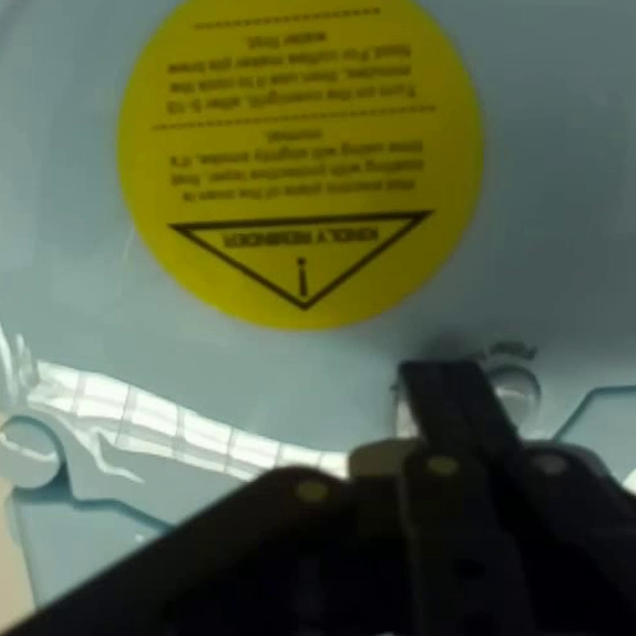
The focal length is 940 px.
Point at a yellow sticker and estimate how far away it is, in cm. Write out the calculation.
Location: (300, 112)
Opposite edges: (118, 146), (481, 146)
Apparent size = 481 - 118 = 363 px
Actual size ≈ 6.3 cm
Distance from the camera = focal length × actual size / apparent size = 940 × 6.3 / 363 = 16.3 cm
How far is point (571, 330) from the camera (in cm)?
16.8
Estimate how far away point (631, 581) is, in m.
0.096
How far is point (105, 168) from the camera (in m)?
0.170
